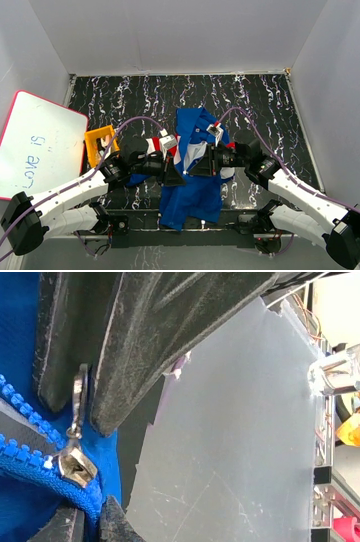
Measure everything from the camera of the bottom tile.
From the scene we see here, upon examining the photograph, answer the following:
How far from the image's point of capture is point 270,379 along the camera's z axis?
2.302ft

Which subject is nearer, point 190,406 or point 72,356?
point 72,356

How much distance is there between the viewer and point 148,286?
10.7 cm

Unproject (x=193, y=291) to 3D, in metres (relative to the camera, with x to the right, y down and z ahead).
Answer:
(0.003, -0.034, 0.134)

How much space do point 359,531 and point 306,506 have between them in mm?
196

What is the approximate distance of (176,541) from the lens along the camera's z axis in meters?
0.436

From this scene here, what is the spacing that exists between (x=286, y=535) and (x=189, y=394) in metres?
0.268

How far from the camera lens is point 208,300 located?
14.0cm

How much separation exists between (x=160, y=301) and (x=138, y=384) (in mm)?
23

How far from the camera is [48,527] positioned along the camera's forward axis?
10.2 cm

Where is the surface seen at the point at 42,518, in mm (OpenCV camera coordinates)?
(-40, 33, 120)

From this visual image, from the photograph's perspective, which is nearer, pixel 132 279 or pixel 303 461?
pixel 132 279

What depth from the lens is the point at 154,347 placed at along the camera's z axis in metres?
0.123

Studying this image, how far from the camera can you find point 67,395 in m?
0.126

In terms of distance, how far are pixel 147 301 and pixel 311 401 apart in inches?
29.43

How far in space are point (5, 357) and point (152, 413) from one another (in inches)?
12.40

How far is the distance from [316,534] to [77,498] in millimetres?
658

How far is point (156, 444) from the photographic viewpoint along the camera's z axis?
1.463ft

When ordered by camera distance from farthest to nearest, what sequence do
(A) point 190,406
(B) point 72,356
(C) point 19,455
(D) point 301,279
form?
(D) point 301,279 > (A) point 190,406 > (B) point 72,356 > (C) point 19,455

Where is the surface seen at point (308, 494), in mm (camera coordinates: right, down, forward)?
(200, 141, 723)

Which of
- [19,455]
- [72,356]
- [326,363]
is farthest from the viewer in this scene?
[326,363]

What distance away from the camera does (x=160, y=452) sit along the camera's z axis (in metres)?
0.447
